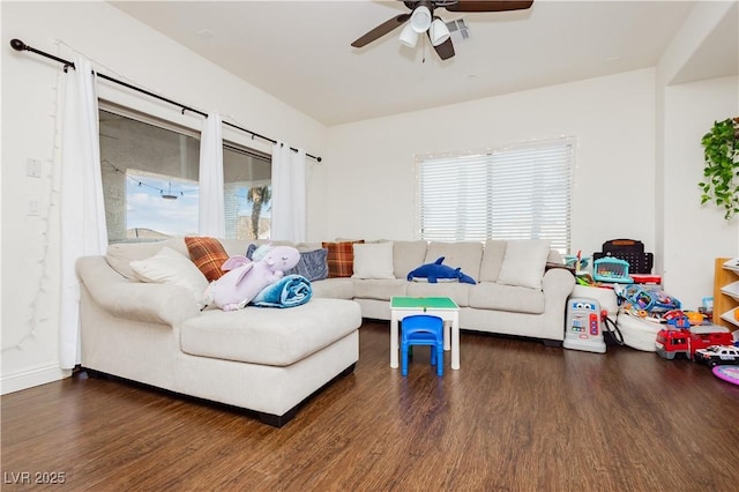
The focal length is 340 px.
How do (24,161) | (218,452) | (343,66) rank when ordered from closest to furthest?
1. (218,452)
2. (24,161)
3. (343,66)

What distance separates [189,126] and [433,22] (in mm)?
2366

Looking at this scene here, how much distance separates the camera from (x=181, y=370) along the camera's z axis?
6.01ft

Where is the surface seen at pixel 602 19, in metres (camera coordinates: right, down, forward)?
(1.88, -1.84, 2.76)

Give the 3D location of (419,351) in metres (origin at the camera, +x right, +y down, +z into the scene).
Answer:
(0.42, 0.88, 2.83)

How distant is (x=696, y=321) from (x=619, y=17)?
2502mm

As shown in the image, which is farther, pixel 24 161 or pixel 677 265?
pixel 677 265

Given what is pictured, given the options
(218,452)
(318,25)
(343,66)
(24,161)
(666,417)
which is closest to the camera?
(218,452)

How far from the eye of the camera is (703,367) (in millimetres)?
2396

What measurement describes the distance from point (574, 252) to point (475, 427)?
3.05 metres

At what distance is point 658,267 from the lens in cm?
343

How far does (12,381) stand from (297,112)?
3936mm

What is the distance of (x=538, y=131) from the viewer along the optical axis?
4.07m

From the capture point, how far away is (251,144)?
3971mm

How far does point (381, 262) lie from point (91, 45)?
3.10m

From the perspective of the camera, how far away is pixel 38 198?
220cm

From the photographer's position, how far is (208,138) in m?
3.32

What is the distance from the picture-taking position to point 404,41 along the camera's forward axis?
2.37 meters

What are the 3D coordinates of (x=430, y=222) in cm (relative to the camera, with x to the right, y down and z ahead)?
(84, -33, 475)

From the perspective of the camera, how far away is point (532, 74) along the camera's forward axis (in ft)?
12.1

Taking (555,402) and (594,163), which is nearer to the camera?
(555,402)

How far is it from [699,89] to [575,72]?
1.06 meters

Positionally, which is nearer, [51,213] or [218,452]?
[218,452]
